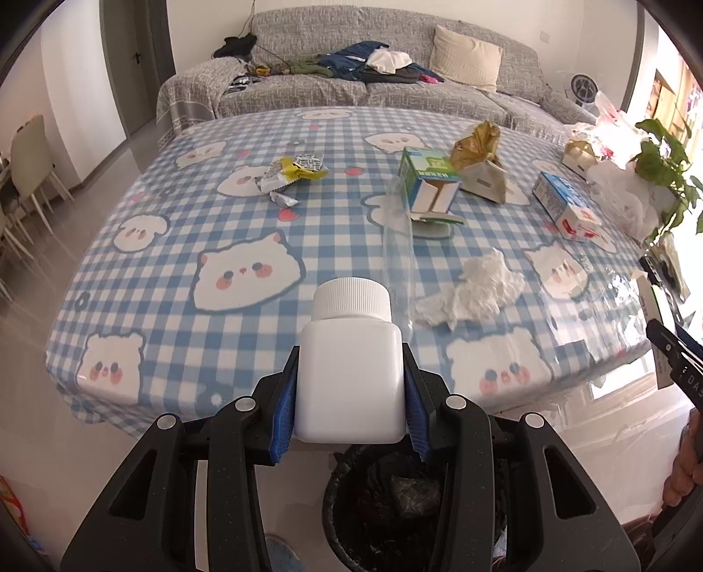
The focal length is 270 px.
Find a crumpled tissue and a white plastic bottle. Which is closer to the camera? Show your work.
Crumpled tissue: at (475, 295), depth ≈ 19.2 cm
White plastic bottle: at (349, 378), depth ≈ 9.1 cm
Comparison: 9.1 < 19.2
Answer: white plastic bottle
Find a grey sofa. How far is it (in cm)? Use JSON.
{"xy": [351, 83], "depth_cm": 86.9}
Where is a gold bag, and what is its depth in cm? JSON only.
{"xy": [478, 145], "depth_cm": 35.5}
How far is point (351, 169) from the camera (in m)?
0.335
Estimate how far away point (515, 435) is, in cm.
6.1
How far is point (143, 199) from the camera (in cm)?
31.0
